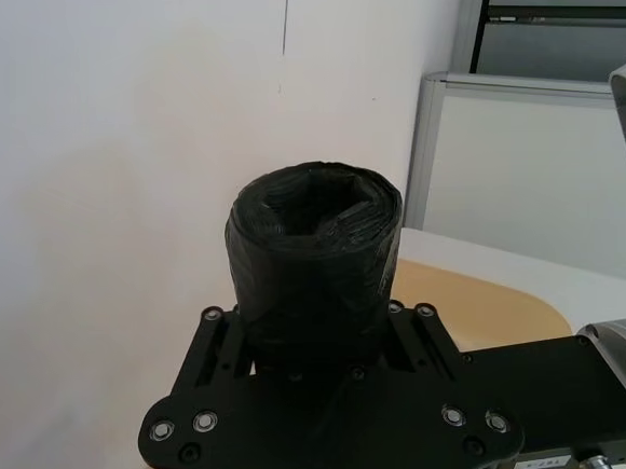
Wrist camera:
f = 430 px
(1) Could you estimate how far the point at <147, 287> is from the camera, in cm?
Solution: 24.5 centimeters.
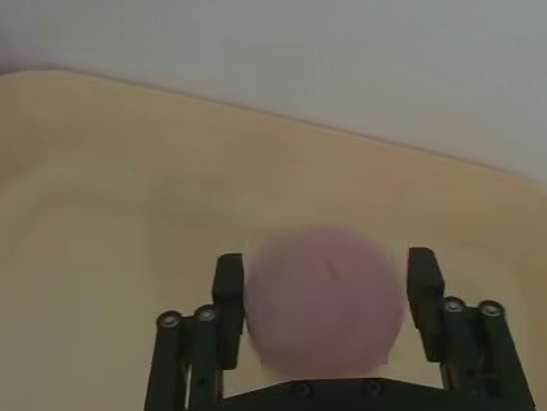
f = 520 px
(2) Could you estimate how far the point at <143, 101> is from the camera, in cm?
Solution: 29.1 centimeters.
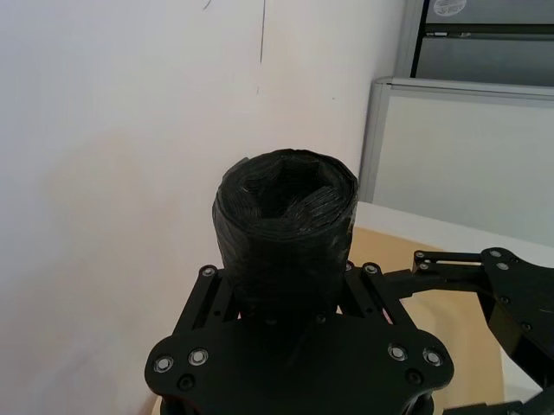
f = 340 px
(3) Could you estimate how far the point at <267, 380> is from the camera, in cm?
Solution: 10.5 centimeters.
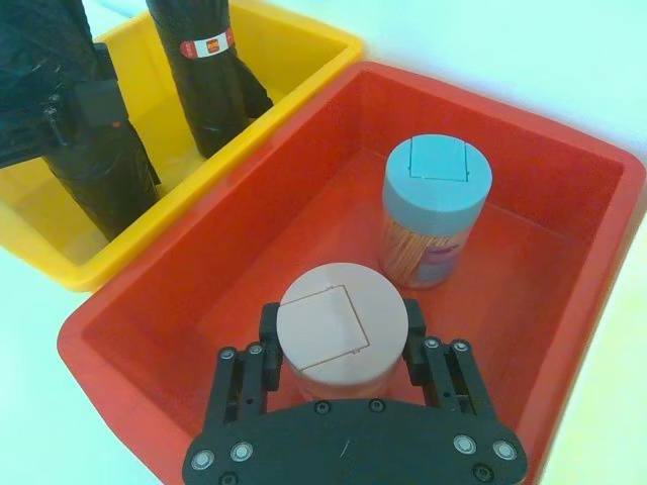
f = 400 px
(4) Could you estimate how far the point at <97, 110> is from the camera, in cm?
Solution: 17.6 centimeters.
